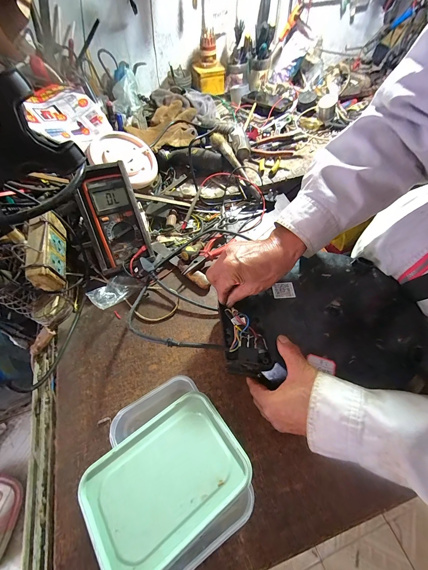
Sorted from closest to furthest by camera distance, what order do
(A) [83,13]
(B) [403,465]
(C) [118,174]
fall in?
1. (B) [403,465]
2. (C) [118,174]
3. (A) [83,13]

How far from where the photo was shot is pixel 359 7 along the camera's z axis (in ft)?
2.74

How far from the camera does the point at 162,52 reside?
29.55 inches

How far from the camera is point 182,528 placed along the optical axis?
9.28 inches

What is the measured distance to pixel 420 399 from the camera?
0.23 metres

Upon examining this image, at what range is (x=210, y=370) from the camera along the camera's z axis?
1.264 feet

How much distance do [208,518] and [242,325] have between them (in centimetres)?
22.2

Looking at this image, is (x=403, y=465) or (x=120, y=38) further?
(x=120, y=38)

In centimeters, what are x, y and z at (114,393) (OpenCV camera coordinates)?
(-16.0, 17.7, 36.2)

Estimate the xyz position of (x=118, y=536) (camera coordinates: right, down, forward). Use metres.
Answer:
(-0.101, 0.268, 0.231)

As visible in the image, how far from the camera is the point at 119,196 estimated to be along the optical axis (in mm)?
451

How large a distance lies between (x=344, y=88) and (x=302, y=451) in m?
1.06

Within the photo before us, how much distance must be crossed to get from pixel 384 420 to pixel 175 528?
0.24 meters

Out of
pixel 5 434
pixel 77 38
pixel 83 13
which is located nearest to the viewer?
pixel 83 13

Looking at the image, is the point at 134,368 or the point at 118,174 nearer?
the point at 134,368

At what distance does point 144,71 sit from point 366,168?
807mm

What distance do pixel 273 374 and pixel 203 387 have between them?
11.9 cm

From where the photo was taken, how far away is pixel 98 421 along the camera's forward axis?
13.32 inches

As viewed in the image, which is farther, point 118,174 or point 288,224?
point 118,174

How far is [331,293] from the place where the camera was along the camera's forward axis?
1.213 ft

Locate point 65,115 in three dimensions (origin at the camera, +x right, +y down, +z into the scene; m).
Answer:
(-0.344, -0.390, 0.542)

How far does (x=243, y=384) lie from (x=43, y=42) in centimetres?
90.4

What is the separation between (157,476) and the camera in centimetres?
26.3
